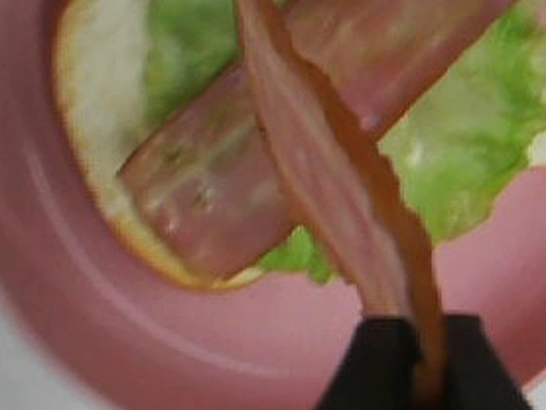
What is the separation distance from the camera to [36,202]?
0.876 feet

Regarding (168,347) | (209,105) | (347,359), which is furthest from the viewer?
(168,347)

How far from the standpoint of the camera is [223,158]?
0.25 m

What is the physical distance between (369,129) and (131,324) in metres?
0.08

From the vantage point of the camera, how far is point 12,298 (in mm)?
255

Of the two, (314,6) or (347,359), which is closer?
(347,359)

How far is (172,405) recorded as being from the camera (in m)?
0.27

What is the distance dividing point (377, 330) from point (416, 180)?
0.535ft

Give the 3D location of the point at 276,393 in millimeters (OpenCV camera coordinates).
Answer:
(2, 54, 288)

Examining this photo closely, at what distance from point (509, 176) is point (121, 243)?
111 mm

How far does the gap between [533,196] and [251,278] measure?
96 mm

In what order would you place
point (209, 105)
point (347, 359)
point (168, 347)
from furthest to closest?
point (168, 347)
point (209, 105)
point (347, 359)

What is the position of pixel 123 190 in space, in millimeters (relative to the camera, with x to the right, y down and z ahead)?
(-37, -4, 256)

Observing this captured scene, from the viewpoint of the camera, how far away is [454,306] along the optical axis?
0.998ft

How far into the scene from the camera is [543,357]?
0.29m

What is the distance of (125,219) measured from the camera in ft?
0.85

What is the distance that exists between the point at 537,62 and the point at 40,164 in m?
0.14

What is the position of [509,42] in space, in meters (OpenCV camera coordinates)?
(0.067, -0.046, 0.268)

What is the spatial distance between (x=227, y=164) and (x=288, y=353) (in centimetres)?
6.9

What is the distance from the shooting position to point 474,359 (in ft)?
0.34

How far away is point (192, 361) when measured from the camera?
11.16 inches

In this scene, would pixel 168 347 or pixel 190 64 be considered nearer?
pixel 190 64
